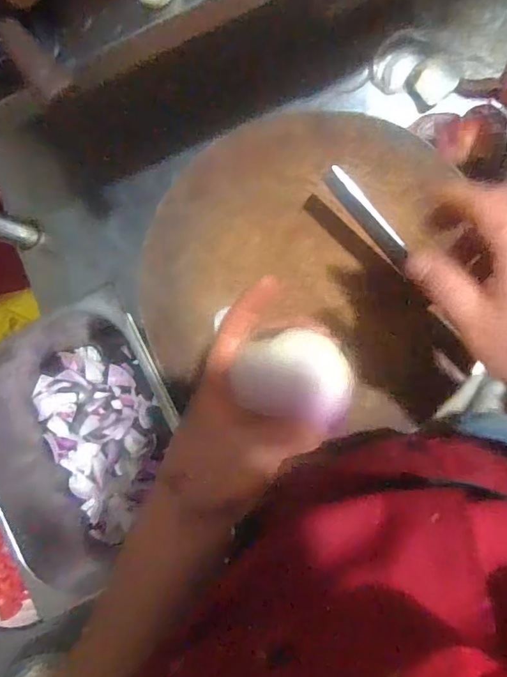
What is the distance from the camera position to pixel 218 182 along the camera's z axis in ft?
2.02

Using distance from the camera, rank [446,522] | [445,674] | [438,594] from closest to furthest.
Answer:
[445,674] → [438,594] → [446,522]

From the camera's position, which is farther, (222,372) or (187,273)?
(187,273)

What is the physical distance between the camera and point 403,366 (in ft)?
2.04

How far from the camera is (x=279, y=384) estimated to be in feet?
1.00

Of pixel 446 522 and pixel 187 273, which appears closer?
pixel 446 522

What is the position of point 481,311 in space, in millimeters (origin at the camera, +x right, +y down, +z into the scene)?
(143, -17, 309)

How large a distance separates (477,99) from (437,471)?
1.673 ft

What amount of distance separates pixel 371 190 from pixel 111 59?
0.30 meters

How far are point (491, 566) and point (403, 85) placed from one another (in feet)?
1.96

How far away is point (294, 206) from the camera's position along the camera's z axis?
60.6 centimetres

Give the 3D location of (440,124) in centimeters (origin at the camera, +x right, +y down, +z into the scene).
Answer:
(21.9, -25.0, 57.9)

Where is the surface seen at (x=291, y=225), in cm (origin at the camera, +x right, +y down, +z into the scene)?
(4.6, -13.8, 60.6)

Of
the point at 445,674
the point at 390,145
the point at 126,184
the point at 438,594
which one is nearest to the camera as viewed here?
the point at 445,674

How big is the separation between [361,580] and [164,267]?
433mm

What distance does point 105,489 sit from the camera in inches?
28.54

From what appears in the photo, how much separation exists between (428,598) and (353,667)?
2.17 inches

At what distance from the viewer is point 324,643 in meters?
0.27

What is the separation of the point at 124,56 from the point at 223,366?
12.07 inches

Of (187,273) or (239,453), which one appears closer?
(239,453)

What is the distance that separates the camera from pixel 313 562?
31.9cm

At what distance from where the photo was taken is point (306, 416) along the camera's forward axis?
30.7cm

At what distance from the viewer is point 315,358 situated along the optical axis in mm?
297
